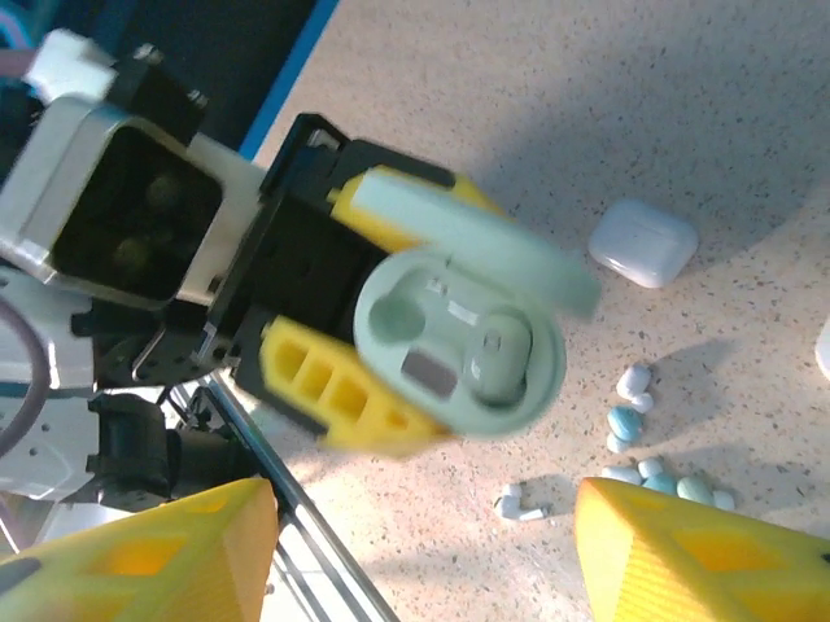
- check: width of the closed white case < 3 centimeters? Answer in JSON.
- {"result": false}
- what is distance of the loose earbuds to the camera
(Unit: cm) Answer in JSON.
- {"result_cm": 28.8}
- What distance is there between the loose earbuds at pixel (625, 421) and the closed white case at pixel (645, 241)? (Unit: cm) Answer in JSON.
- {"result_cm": 10.7}
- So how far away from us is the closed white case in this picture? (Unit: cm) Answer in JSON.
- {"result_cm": 30.1}
